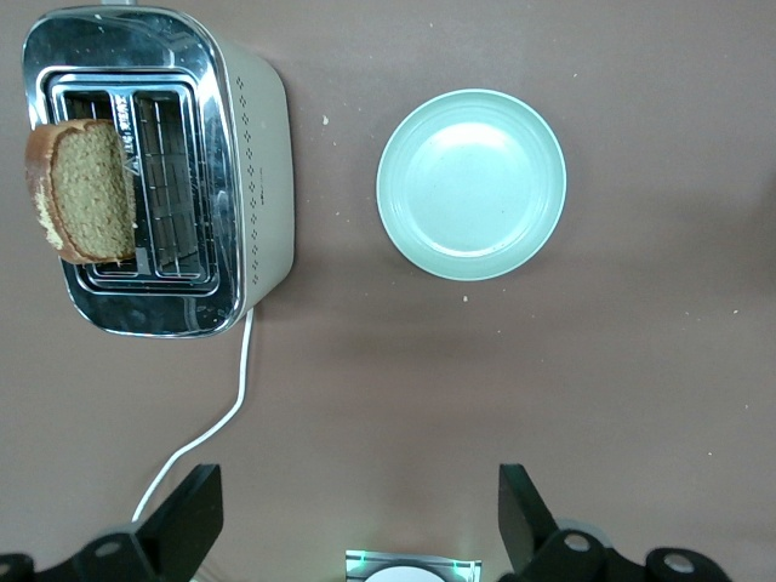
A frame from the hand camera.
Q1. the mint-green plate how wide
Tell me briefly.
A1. My estimate is 197 millimetres.

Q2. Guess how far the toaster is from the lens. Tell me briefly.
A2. The depth is 335 millimetres.

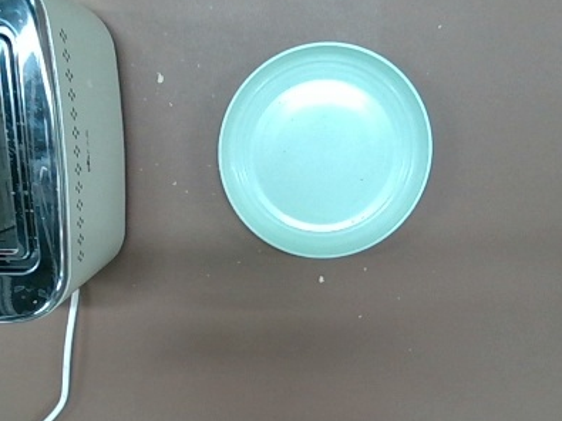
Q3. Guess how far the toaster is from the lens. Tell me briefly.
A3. The depth is 351 millimetres.

